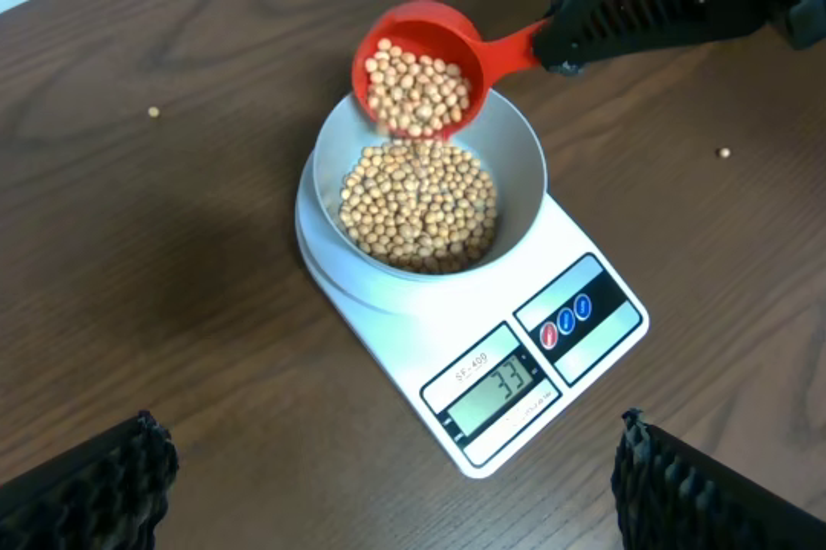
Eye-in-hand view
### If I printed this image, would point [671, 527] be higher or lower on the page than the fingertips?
lower

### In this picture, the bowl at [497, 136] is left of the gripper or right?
right

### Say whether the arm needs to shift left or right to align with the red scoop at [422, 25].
right

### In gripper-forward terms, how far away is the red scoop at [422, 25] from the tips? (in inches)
6.8

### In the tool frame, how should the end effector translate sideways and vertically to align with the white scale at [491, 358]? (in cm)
5.5 right; 9.8 down

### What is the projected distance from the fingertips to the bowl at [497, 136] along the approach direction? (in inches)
8.5

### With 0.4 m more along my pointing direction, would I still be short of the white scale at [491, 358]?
no

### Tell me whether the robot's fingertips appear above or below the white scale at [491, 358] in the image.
below

